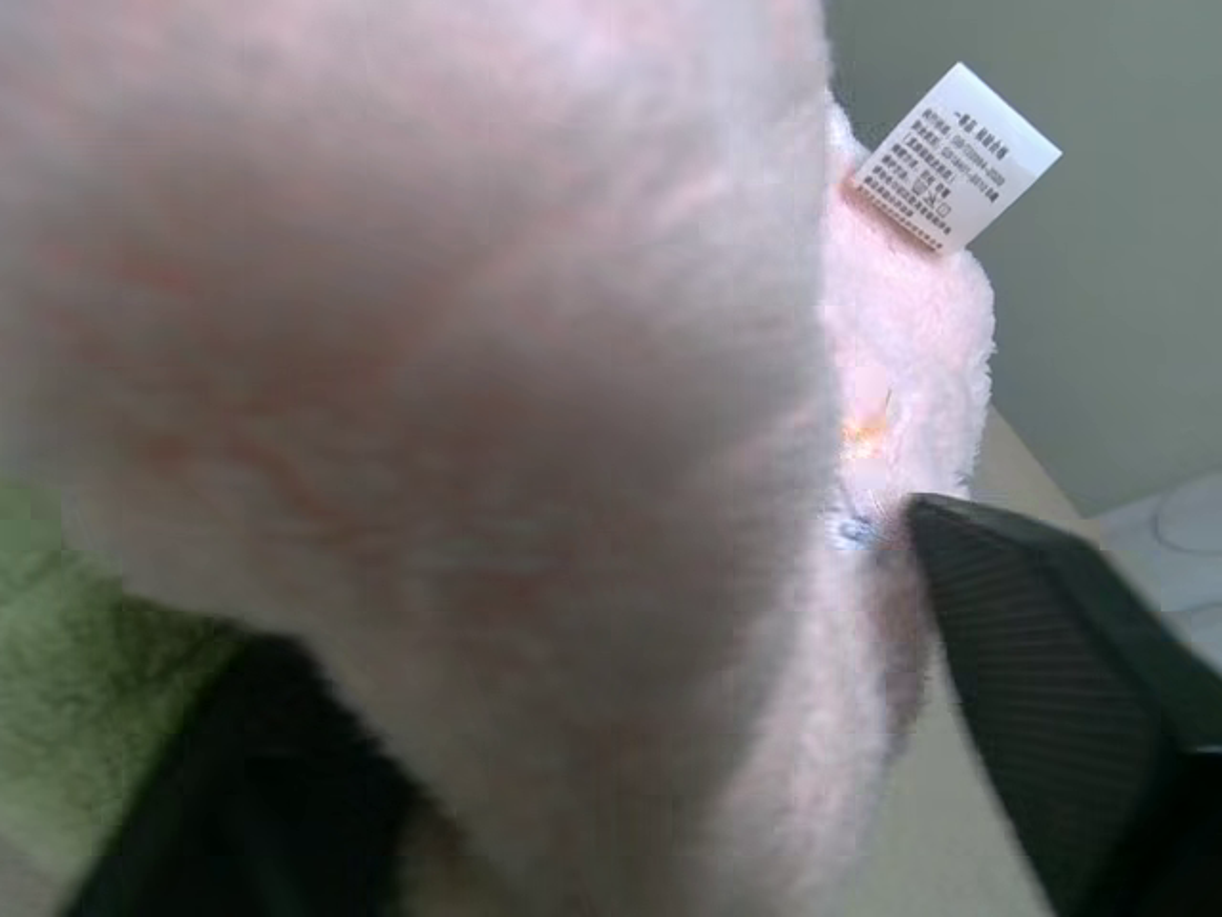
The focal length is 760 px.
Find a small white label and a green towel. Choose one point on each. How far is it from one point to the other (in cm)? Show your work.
Small white label: pixel (965, 153), depth ≈ 13.1 cm
Green towel: pixel (104, 669), depth ≈ 6.6 cm
Offset across the image ≈ 12.9 cm
Depth offset = 13.1 - 6.6 = 6.5 cm
Total distance = sqrt(offset across the image^2 + depth offset^2) = sqrt(12.9^2 + 6.5^2) = 14.4 cm
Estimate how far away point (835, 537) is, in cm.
9.3
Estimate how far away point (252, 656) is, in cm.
6.8
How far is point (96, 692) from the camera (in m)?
0.066
